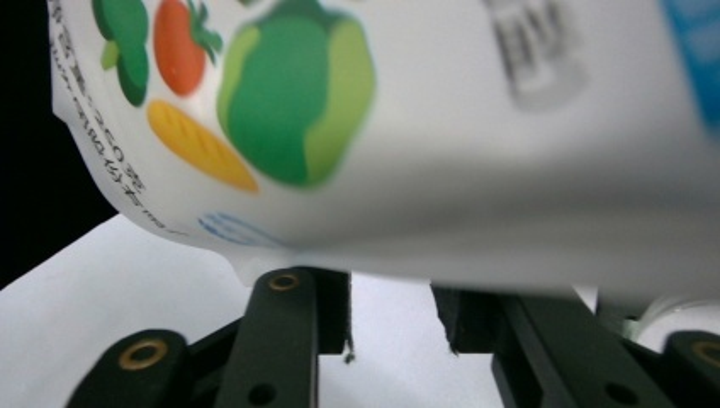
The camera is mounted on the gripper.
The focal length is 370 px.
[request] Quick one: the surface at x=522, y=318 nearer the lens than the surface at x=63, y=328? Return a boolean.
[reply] true
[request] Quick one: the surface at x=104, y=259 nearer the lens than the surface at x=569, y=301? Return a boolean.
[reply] false
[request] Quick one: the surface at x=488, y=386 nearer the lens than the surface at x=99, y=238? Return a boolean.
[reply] true
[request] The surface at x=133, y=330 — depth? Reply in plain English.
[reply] About 23.1 centimetres from the camera.
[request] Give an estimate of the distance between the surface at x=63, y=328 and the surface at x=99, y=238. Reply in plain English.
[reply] About 9.6 centimetres.
